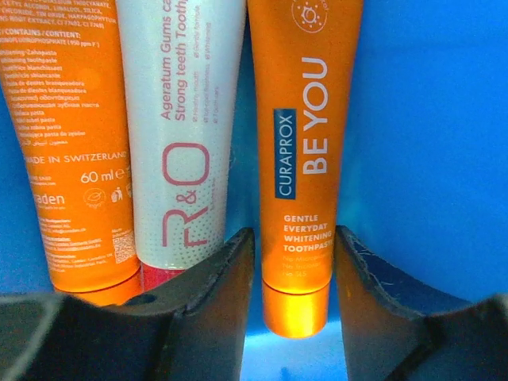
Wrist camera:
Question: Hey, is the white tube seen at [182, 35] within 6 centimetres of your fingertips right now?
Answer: No.

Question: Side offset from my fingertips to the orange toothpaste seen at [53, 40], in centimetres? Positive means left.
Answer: 7.0

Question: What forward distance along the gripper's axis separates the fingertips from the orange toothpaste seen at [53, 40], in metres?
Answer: 0.017

